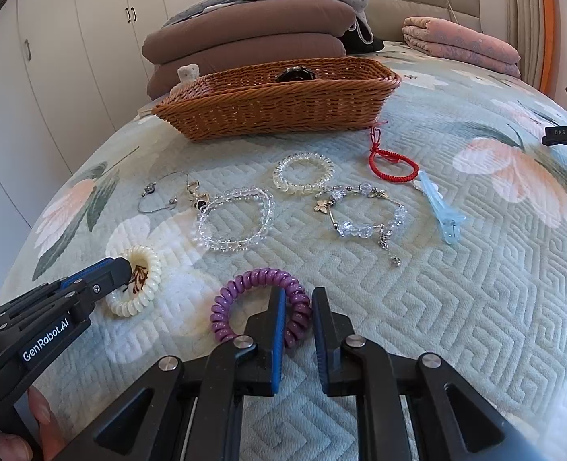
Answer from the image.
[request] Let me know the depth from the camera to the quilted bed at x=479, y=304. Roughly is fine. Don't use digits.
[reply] ten centimetres
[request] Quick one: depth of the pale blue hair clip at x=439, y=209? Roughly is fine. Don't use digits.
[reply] fifteen centimetres
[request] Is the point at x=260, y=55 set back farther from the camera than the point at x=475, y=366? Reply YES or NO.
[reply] YES
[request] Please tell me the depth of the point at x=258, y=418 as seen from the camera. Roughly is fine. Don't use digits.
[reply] nine centimetres
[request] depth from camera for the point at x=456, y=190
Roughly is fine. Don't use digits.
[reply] seventeen centimetres
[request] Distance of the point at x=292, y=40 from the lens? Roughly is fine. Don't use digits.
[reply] fifty-two centimetres
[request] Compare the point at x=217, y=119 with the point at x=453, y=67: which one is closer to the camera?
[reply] the point at x=217, y=119
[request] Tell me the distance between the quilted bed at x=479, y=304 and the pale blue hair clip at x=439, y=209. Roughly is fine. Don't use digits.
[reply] seven centimetres
